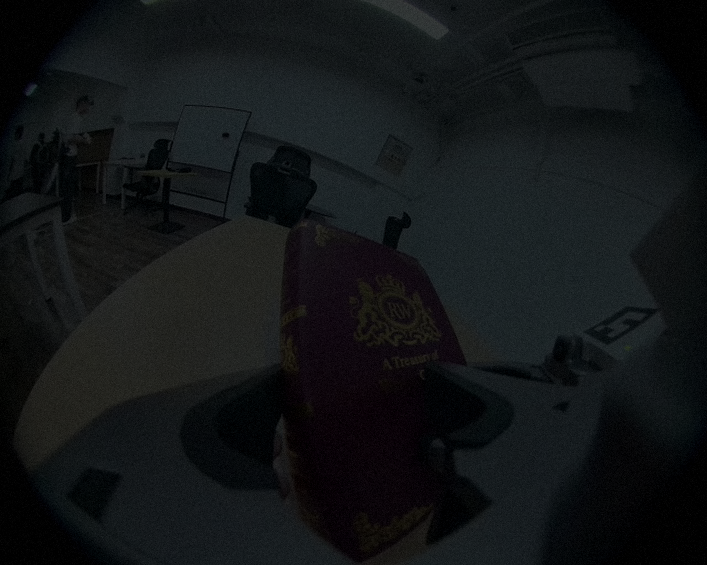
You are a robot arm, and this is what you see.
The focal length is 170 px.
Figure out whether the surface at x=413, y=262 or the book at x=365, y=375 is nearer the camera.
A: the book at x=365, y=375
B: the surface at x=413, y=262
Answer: A
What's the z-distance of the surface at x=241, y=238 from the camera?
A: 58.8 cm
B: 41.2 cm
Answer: B
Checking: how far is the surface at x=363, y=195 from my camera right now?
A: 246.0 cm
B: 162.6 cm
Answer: A
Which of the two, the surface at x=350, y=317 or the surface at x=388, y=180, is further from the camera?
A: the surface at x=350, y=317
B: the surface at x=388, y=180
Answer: B
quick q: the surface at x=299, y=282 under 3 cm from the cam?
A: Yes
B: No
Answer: B
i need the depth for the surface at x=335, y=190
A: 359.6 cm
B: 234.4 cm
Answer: B
